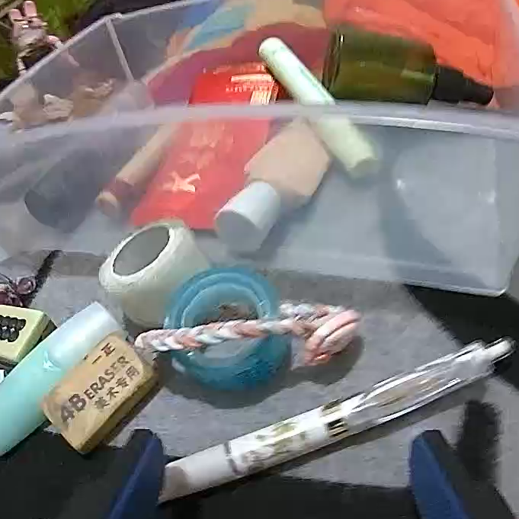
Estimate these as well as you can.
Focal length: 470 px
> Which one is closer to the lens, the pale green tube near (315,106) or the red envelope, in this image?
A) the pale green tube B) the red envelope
A
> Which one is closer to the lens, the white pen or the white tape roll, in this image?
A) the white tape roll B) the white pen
B
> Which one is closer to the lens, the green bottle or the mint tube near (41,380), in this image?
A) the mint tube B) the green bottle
A
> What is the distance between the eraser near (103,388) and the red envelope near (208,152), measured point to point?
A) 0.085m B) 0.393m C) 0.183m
A
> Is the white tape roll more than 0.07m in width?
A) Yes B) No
B
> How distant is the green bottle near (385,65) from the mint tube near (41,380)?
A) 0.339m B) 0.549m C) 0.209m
C
